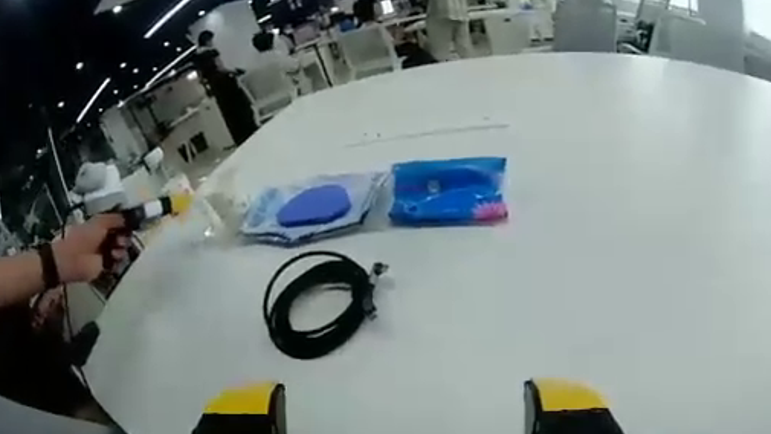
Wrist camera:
Question: How long is the blue packet located at 449,190 from one end to the other? Reply in plain English.
Answer: Taking its longest dimension, the blue packet located at 449,190 measures about 122mm.

Question: Which sits closer to the camera, the blue packet located at 449,190 or the white table located at 641,225, in this frame? Reply in plain English.
Answer: Looking at the blue packet located at 449,190 and the white table located at 641,225, the camera sits closer to the white table.

Question: Estimate the distance between the camera and the blue disc located at 309,208. Reply in plain English.
Answer: The distance from the camera to the blue disc located at 309,208 is 412mm.

